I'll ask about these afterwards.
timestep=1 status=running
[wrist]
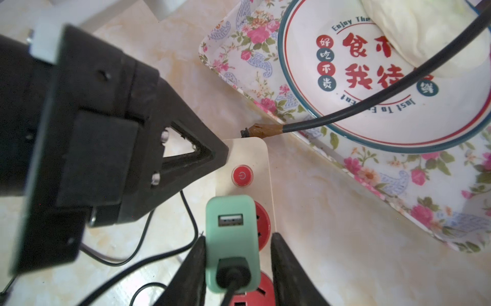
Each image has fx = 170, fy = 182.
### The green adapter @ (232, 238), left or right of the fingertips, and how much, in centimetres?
0.4 left

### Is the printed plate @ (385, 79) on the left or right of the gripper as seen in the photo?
right

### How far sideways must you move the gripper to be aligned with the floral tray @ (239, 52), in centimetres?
0.2 left

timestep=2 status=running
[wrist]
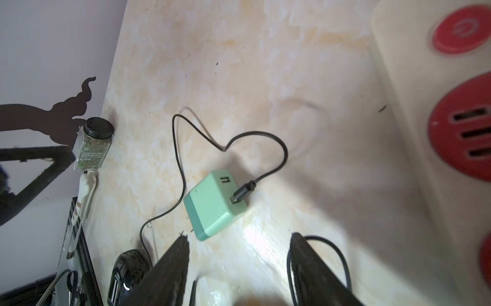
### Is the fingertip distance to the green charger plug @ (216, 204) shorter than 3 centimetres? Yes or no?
No

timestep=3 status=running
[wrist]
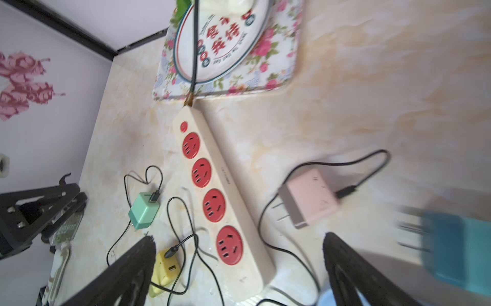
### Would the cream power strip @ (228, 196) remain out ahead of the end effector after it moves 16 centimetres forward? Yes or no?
No

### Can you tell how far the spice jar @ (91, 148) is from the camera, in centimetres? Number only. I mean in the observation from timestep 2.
32.6

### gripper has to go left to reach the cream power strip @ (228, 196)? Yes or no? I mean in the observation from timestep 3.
Yes

